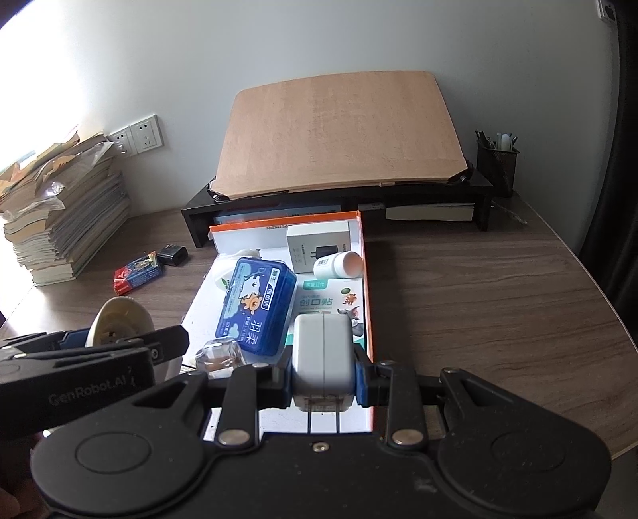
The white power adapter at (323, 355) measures 2.5cm across.
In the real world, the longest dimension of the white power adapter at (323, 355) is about 4.2cm.
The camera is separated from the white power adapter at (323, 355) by 11.5cm.
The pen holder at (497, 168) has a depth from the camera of 47.1cm.
